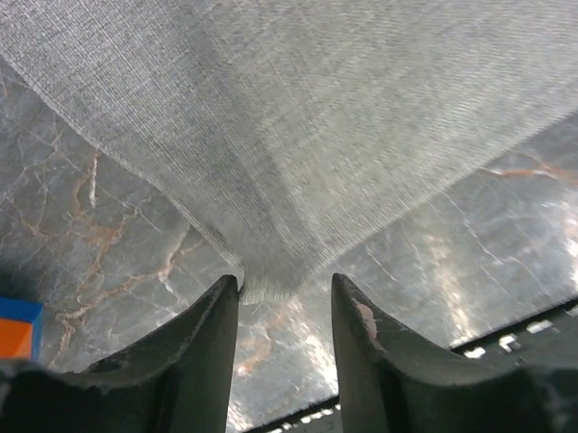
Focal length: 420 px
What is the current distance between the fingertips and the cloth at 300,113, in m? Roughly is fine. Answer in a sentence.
The Euclidean distance from the gripper fingertips to the cloth at 300,113 is 0.06 meters.

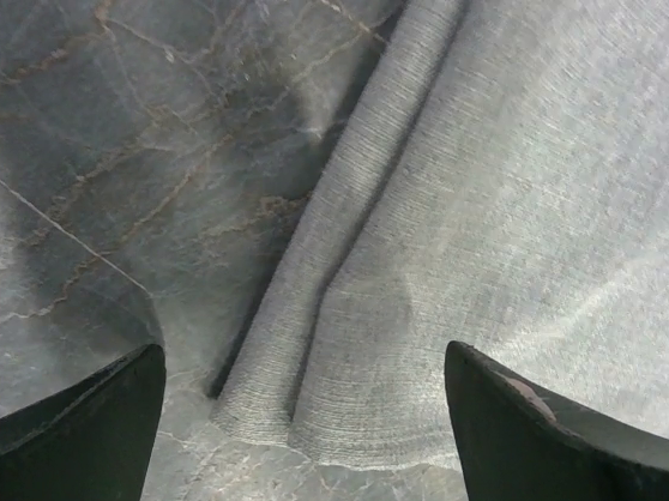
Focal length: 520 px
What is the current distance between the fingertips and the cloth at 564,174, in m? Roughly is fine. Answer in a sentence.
The Euclidean distance from the gripper fingertips to the cloth at 564,174 is 0.10 meters.

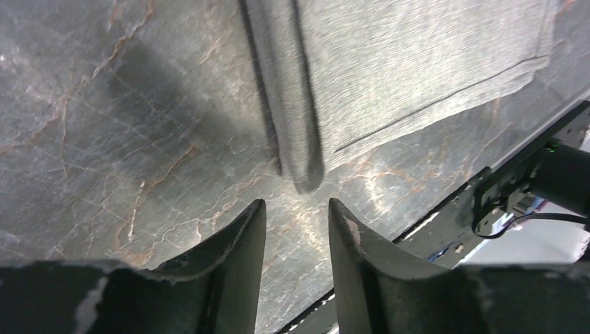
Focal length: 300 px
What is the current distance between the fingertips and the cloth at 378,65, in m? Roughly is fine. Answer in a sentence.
The Euclidean distance from the gripper fingertips to the cloth at 378,65 is 0.09 meters.

